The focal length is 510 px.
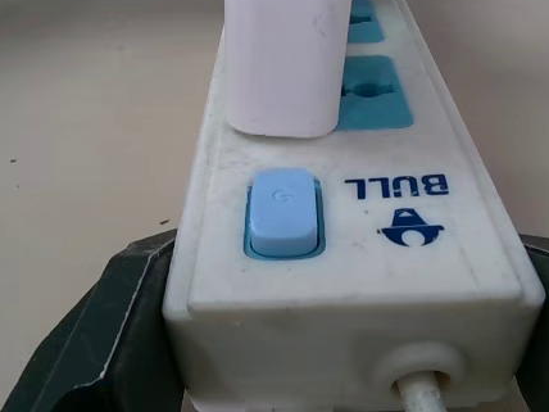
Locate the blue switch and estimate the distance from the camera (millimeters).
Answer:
(280, 212), 78 millimeters

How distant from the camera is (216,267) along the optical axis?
0.075 m

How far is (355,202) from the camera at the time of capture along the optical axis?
0.273 ft

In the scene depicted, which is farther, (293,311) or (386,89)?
(386,89)

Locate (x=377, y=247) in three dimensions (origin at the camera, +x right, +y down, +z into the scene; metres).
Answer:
(0.016, 0.006, 0.076)

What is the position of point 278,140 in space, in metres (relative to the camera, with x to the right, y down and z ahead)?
(0.001, -0.012, 0.096)

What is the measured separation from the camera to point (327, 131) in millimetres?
96

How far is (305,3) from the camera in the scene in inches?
3.21

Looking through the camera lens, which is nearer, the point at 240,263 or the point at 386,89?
the point at 240,263

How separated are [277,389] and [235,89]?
0.173 feet

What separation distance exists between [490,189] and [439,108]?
0.025 m

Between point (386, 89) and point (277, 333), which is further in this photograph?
point (386, 89)

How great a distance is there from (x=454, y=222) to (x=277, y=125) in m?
0.037

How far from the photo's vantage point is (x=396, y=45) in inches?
4.98

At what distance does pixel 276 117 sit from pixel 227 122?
1.2cm

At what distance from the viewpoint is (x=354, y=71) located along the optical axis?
11.3 cm

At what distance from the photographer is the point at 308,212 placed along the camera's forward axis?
0.078 metres

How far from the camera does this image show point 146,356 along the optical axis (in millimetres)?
67
